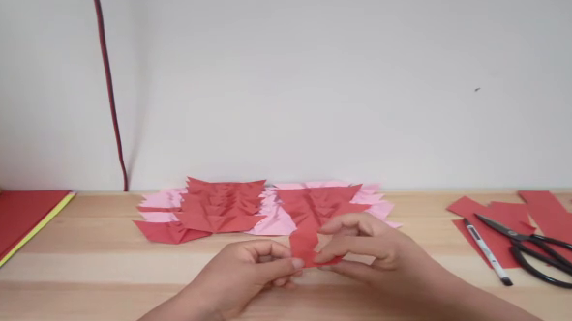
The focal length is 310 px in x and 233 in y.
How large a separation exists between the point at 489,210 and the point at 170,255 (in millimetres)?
454

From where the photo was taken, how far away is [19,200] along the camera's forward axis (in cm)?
48.1

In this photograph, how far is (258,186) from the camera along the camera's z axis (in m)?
0.484

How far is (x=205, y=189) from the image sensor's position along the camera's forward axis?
1.531ft

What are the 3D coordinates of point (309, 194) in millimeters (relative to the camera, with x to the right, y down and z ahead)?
(35, 70, 459)

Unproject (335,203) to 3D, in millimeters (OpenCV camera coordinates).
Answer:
(70, 83, 434)

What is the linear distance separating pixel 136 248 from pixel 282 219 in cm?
20.5

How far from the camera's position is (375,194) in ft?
1.567

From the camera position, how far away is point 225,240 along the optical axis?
0.395 metres

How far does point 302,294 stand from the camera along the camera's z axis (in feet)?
1.013

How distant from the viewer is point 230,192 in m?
0.459

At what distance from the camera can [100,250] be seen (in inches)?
14.73

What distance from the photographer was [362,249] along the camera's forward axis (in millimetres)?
265

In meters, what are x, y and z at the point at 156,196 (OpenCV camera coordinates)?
(-0.206, 0.077, 0.474)

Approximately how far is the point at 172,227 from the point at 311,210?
0.198 metres

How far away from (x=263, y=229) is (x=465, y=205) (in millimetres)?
303
